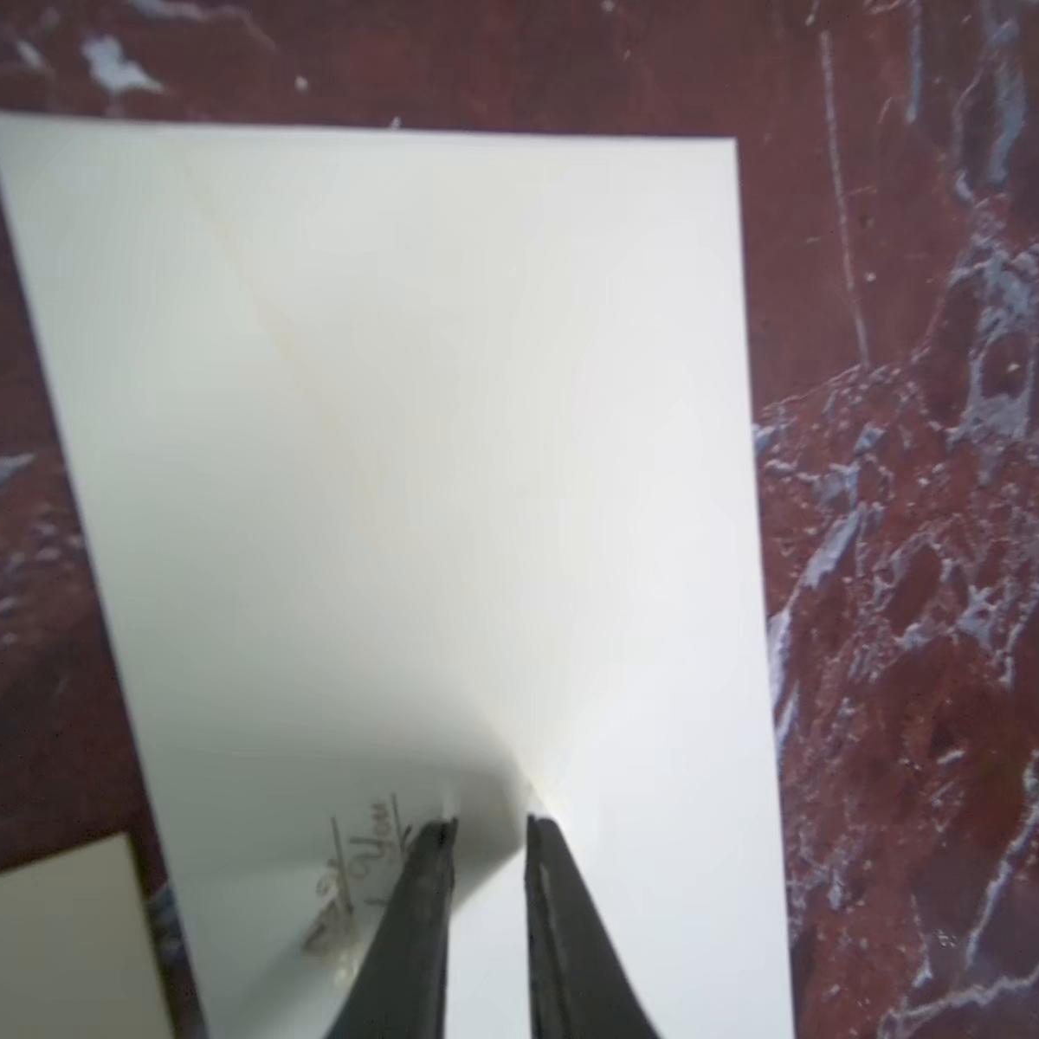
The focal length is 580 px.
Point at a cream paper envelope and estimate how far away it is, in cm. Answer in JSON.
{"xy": [393, 351], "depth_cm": 8.7}
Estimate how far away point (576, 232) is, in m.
0.097
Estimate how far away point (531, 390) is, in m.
0.096
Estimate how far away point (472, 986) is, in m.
0.103
